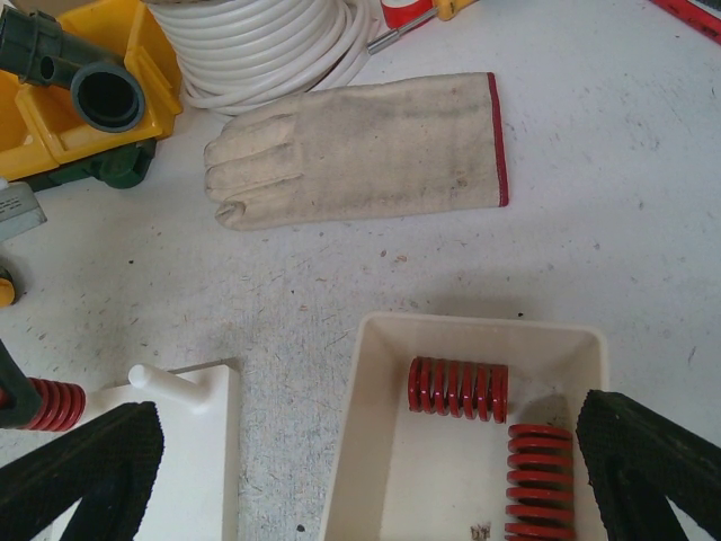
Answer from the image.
estimated depth of point (439, 458) ... 24 cm
point-to-point distance point (127, 326)–point (649, 427) ... 36 cm
real distance point (217, 236) to point (527, 224) ... 24 cm
point (527, 224)/point (127, 326) closer to camera ... point (527, 224)
point (542, 206) or point (649, 427) in front ... point (649, 427)
